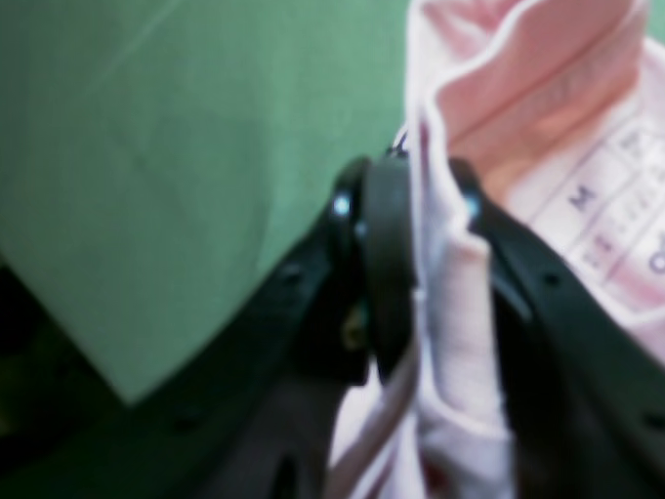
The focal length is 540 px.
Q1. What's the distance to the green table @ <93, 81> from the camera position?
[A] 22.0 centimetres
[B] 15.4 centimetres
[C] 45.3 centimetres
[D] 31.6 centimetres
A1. D

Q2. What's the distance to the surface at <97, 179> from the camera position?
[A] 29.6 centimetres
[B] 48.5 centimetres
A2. A

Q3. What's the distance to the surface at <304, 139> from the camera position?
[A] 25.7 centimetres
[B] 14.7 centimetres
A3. A

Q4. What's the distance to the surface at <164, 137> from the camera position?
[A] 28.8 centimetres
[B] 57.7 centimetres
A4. A

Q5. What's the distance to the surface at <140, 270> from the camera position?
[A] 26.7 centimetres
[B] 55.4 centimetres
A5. A

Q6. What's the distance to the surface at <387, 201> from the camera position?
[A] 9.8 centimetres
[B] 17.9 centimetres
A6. A

